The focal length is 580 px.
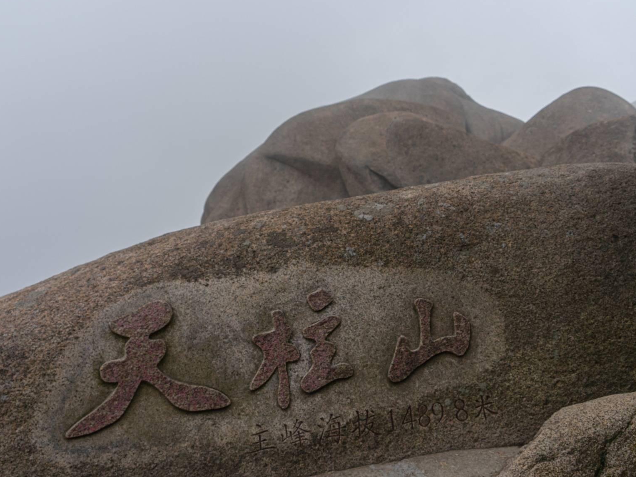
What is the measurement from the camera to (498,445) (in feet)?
11.1

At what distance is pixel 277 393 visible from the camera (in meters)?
3.43

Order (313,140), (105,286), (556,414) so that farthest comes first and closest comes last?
(313,140) > (105,286) > (556,414)

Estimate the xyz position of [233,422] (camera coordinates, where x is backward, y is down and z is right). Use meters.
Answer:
(-3.36, 1.07, -0.49)

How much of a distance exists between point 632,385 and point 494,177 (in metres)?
1.63

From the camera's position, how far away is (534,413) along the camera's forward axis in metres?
3.44

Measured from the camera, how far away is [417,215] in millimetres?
3852

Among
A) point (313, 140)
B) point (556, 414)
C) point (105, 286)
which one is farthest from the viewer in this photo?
point (313, 140)

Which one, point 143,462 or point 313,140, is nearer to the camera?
point 143,462

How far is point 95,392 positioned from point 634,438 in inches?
113

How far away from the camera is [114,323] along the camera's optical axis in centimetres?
352

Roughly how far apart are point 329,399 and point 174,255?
1367mm

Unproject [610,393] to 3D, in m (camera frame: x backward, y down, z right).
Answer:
(-3.46, 0.94, 1.78)

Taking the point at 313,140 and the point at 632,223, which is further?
the point at 313,140

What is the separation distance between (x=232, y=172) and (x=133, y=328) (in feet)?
23.7

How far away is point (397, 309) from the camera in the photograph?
11.9 feet

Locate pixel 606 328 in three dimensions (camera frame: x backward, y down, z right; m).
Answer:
(-3.55, 0.56, 1.80)

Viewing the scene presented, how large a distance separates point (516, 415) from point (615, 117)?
705 centimetres

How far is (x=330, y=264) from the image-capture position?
3.68 meters

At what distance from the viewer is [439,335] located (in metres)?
3.57

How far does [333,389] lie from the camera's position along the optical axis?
3466 millimetres

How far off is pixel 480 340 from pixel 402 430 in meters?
0.74

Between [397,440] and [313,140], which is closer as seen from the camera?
[397,440]
